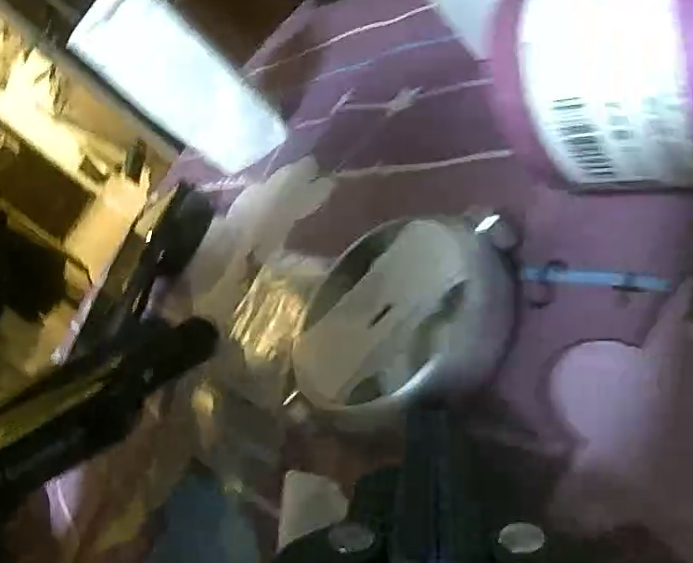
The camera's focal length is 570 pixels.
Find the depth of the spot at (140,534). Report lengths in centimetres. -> Approx. 19.9cm.
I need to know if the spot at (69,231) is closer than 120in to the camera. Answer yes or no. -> No.
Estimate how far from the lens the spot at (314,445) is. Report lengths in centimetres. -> Approx. 15.8cm.
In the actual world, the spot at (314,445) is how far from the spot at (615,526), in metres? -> Approx. 0.090m.
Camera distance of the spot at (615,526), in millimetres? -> Approx. 88mm.
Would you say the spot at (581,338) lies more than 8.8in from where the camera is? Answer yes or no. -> No.
